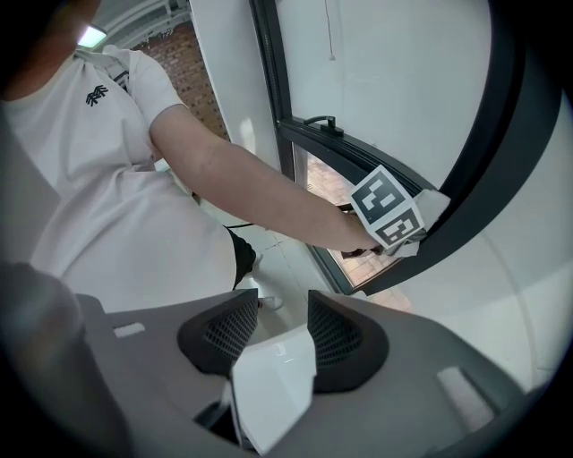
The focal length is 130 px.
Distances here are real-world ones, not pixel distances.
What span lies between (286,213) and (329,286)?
0.928m

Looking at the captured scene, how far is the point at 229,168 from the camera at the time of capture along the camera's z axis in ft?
0.522

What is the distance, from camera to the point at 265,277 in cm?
101.6

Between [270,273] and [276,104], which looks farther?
[270,273]

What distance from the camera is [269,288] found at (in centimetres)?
96.6

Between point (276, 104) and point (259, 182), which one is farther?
point (276, 104)

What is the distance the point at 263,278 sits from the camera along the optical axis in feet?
3.326

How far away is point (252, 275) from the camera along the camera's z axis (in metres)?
1.036

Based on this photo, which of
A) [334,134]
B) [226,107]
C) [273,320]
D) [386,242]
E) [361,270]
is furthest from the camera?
[361,270]

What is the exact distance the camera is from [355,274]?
3.288 feet

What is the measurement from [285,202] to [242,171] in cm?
6.9

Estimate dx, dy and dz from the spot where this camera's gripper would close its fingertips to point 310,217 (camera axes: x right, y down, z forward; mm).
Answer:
(41, -64, 73)

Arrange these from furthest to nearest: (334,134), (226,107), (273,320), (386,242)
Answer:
(273,320)
(226,107)
(334,134)
(386,242)

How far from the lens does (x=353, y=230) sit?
18.8 cm

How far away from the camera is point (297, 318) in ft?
2.700

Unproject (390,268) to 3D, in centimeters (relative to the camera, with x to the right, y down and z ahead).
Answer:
(33.9, 13.8, 35.7)

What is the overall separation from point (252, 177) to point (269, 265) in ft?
3.245

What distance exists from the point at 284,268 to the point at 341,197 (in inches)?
41.67

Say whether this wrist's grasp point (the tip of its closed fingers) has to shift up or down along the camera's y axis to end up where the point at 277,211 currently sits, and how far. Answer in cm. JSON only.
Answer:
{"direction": "up", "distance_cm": 7.2}

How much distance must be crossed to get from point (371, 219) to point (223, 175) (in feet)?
0.627

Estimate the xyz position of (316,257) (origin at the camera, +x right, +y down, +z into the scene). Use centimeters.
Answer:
(24.5, 24.2, 101.0)

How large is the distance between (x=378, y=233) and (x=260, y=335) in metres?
1.020

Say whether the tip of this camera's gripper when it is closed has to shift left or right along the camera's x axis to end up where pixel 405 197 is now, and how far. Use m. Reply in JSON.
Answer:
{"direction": "right", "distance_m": 0.138}

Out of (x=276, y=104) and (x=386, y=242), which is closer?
(x=386, y=242)

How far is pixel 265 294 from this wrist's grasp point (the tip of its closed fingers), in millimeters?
964

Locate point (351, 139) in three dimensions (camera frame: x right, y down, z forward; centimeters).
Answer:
(19.4, -25.3, 33.1)

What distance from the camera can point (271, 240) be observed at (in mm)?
1204
